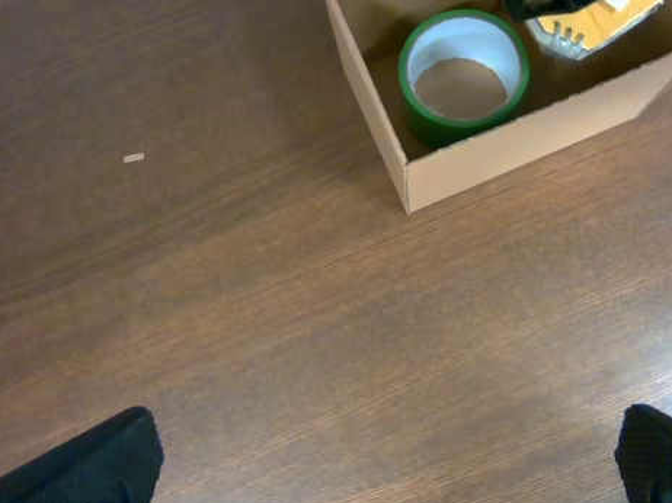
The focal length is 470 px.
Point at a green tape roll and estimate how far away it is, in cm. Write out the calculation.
Position in the image: (463, 34)
Opposite edges: (403, 93), (526, 52)
Span in the image = sqrt((526 - 403)^2 + (93 - 52)^2) = 130 px
Real span ≈ 8.8 cm
Depth = focal length * real span / span in the image = 470 * 8.8 / 130 = 31.8 cm
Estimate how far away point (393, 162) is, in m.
0.31
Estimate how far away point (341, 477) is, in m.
0.34
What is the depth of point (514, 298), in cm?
34.8
